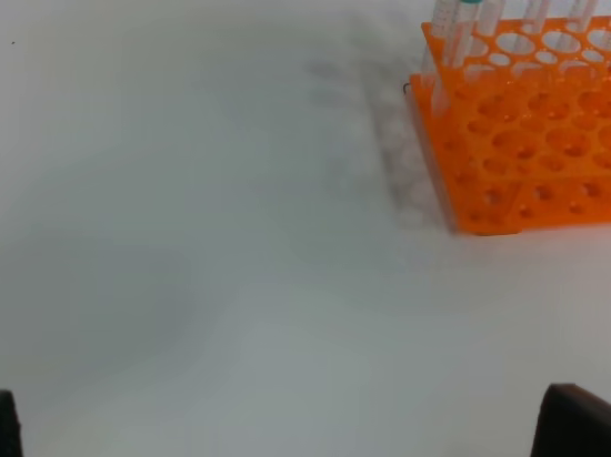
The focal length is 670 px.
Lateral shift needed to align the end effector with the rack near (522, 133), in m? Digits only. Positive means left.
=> -0.146
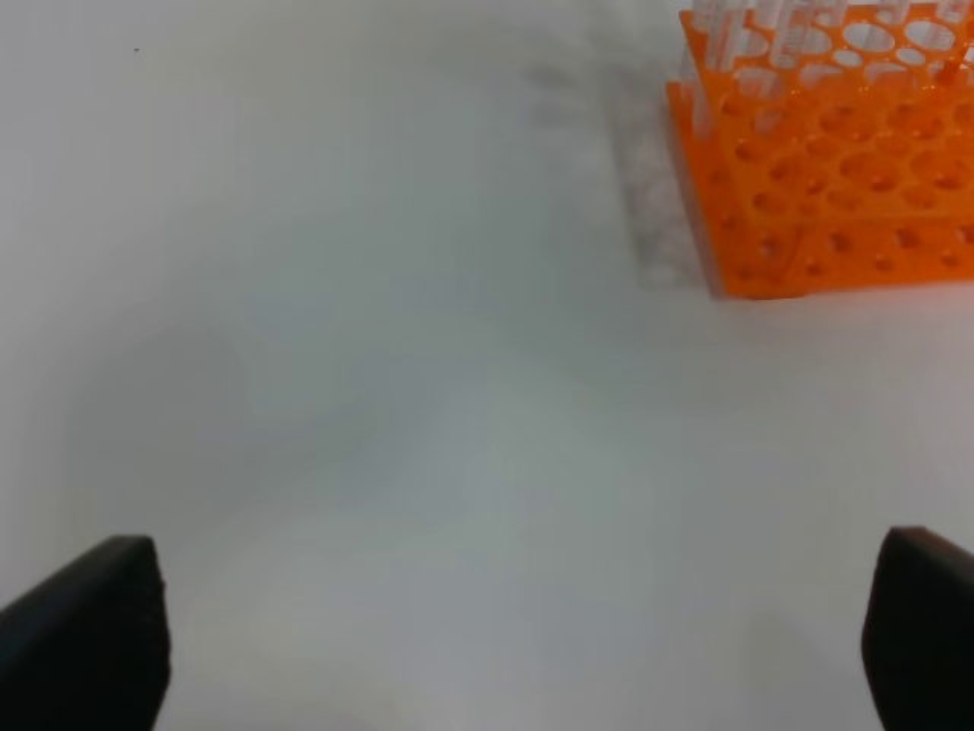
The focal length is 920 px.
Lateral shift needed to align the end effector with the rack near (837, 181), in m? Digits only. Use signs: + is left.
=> -0.138
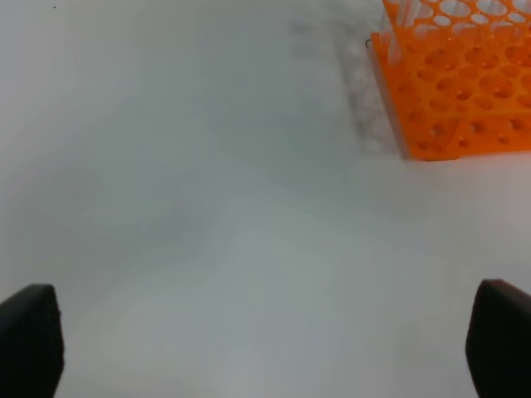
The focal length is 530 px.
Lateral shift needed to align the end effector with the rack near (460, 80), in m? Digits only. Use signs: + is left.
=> -0.146
